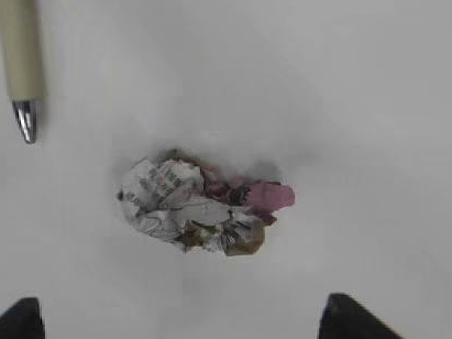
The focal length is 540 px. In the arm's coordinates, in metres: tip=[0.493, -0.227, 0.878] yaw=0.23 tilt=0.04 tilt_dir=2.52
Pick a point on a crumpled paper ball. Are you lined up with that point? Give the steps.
Crumpled paper ball: at (200, 205)
Where the gripper would land: (181, 182)
Offset right in the image ≈ 0.007 m
Offset up in the image ≈ -0.007 m
Image right, in the arm's axes = (cos(yaw), sin(yaw)) = (cos(0.23), sin(0.23)) = (0.974, 0.228)
Image up, in the arm's axes = (-sin(yaw), cos(yaw)) = (-0.228, 0.974)
Move = offset right * image right + offset up * image up = 0.007 * (0.974, 0.228) + (-0.007) * (-0.228, 0.974) = (0.008, -0.005) m
Goal = tip + move = (0.493, -0.227) + (0.008, -0.005) = (0.501, -0.232) m
Length of the move = sqrt(0.008^2 + (-0.005)^2) = 0.009 m
Lined up (within 0.02 m)? 0.009 < 0.02, so yes
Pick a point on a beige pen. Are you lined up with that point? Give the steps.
Beige pen: at (15, 50)
Where the gripper would land: (181, 182)
Offset right in the image ≈ -0.057 m
Offset up in the image ≈ 0.044 m
Image right, in the arm's axes = (cos(yaw), sin(yaw)) = (cos(0.23), sin(0.23)) = (0.974, 0.228)
Image up, in the arm's axes = (-sin(yaw), cos(yaw)) = (-0.228, 0.974)
Move = offset right * image right + offset up * image up = -0.057 * (0.974, 0.228) + 0.044 * (-0.228, 0.974) = (-0.066, 0.030) m
Goal = tip + move = (0.493, -0.227) + (-0.066, 0.030) = (0.427, -0.197) m
Length of the move = sqrt((-0.066)^2 + 0.030^2) = 0.072 m
Lined up (within 0.02 m)? 0.072 >= 0.02, so no
